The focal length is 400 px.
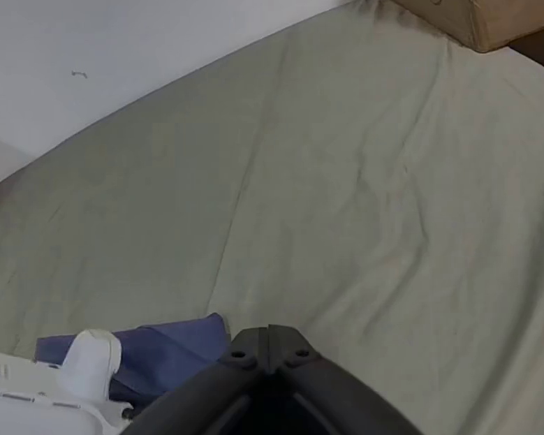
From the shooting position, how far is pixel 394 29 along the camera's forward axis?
726 millimetres

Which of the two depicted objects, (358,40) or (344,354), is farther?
(358,40)

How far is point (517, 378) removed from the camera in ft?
0.761

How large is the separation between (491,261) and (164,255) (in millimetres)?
378

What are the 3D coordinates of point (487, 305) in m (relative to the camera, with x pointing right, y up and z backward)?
(0.169, -0.073, -0.281)

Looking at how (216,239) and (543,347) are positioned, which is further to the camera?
(216,239)

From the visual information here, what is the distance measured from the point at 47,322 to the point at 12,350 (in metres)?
0.075

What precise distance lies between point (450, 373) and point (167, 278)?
327mm

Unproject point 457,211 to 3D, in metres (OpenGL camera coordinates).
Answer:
(0.178, 0.002, -0.356)

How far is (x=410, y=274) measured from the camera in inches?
13.17

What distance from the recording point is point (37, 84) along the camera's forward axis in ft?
3.567

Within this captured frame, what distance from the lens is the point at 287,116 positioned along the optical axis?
635 mm

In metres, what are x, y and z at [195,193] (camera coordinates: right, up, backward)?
(-0.112, 0.034, -0.576)

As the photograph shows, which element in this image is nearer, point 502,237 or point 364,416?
point 364,416

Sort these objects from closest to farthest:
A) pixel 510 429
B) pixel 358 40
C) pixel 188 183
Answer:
pixel 510 429
pixel 188 183
pixel 358 40

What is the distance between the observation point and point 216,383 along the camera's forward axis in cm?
8.5

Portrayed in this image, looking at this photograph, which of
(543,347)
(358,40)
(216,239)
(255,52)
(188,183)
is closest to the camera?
(543,347)

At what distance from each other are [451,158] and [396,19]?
0.511m

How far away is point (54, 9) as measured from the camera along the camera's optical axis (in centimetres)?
94.5

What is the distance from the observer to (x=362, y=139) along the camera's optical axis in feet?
1.643

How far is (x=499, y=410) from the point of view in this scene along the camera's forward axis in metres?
0.224

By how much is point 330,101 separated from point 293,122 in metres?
0.070

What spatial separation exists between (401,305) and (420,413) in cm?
9.4
